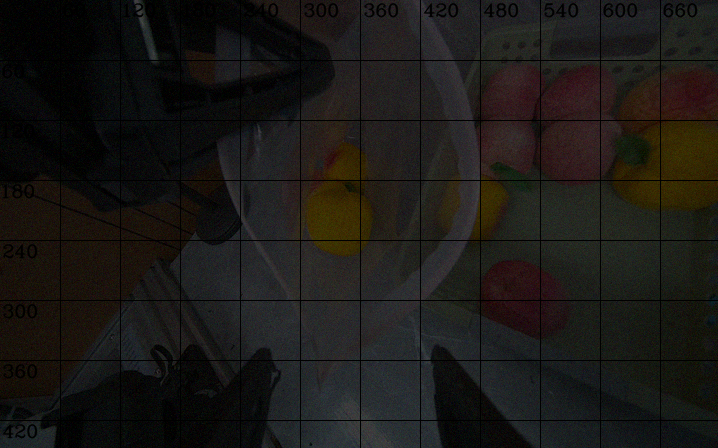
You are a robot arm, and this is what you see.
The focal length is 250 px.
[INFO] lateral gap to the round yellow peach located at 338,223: left by 0.013 meters
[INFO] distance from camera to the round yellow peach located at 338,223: 0.230 meters
